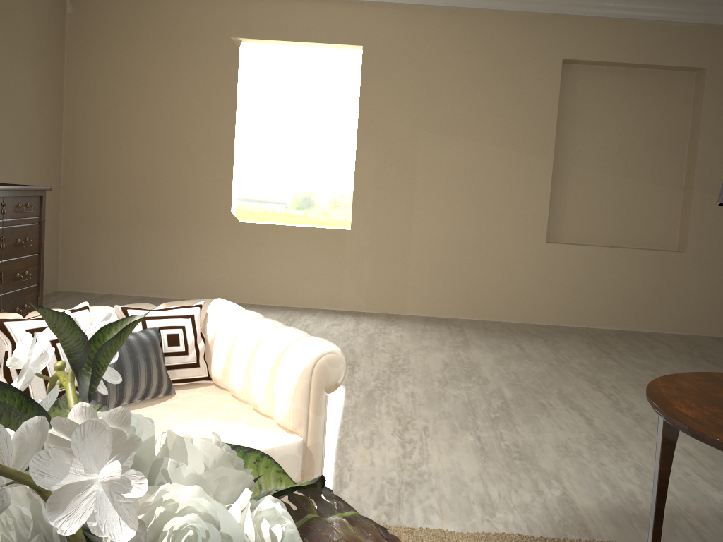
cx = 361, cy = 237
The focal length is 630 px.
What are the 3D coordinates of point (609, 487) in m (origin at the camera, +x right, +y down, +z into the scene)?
(0.81, 0.82, 2.05)

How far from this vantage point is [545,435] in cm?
246

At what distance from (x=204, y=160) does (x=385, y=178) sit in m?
1.34

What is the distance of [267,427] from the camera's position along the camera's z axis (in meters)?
1.47

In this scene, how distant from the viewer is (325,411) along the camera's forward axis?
4.86ft

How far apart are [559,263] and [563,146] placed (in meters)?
0.88

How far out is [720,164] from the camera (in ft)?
14.9

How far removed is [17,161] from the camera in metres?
4.05

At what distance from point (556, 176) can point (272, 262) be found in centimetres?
223

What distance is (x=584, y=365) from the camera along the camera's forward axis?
3566mm

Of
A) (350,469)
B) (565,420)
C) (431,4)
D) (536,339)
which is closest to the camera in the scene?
(350,469)

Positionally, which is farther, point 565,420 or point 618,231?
point 618,231

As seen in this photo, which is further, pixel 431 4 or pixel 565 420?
pixel 431 4

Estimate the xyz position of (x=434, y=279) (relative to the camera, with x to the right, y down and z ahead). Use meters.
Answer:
(0.54, 0.31, 4.64)

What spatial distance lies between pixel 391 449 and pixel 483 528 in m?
0.54

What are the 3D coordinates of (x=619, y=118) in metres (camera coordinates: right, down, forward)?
(1.93, -0.89, 4.67)

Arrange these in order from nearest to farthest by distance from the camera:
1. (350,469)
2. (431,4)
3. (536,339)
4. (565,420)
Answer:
1. (350,469)
2. (565,420)
3. (536,339)
4. (431,4)

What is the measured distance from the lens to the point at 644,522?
1.83 metres

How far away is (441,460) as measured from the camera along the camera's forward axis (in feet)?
7.11

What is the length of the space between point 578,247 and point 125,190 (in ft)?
11.1

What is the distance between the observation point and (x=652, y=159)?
469 centimetres

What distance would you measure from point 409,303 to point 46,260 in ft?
8.70

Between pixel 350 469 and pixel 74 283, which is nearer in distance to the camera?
pixel 350 469
